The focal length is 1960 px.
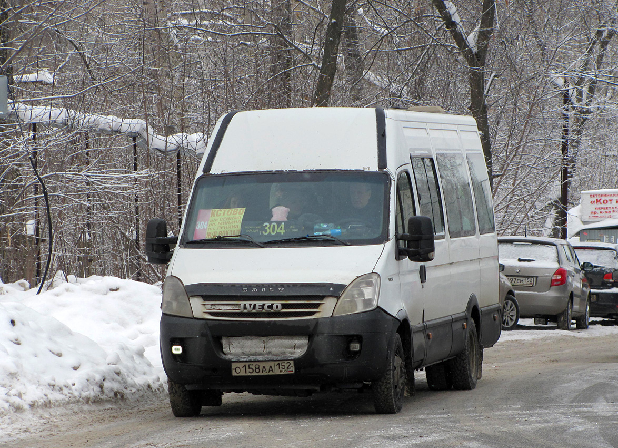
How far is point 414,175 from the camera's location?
56.3 feet

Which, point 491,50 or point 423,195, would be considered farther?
point 491,50

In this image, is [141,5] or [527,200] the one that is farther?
[527,200]

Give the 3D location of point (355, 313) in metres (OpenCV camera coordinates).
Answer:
(0.34, 0.66, 14.37)

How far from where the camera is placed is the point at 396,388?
15.3 metres

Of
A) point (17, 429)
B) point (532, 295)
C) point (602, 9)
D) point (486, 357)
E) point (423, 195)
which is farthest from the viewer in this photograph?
point (602, 9)

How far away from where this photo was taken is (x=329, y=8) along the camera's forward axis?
4444 cm

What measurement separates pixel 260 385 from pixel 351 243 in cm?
135

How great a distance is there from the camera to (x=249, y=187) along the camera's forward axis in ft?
53.1

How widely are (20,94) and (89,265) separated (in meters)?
5.81

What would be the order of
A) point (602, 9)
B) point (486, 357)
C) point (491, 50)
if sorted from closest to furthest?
point (486, 357) < point (491, 50) < point (602, 9)

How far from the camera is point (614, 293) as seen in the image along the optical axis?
41.3 m

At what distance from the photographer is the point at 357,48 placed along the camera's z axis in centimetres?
4287

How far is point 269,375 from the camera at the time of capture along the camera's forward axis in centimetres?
1445

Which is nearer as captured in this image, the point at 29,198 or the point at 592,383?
the point at 592,383

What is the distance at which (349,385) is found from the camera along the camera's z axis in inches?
583

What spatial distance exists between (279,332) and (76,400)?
223 centimetres

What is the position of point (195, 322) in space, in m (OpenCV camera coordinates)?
(-0.85, 0.74, 14.61)

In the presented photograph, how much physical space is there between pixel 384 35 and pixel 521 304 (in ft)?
25.0

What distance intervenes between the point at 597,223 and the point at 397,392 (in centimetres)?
4181

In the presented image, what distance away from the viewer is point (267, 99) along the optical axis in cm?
3806

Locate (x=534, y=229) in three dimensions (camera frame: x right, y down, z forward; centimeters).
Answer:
(704, 16, 6112)

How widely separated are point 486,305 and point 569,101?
3919cm
